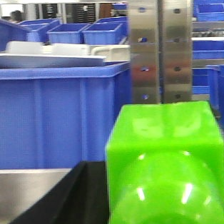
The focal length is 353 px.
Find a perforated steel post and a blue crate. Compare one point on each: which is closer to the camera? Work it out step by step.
Perforated steel post: pixel (157, 13), depth ~ 60.2 cm
Blue crate: pixel (28, 117), depth ~ 51.3 cm
Comparison: 51.3 < 60.2
Closer to the camera: blue crate
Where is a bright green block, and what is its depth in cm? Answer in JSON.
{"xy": [164, 135], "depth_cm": 9.5}
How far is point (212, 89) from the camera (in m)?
0.94
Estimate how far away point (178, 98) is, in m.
0.63
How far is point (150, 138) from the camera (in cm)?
9.4
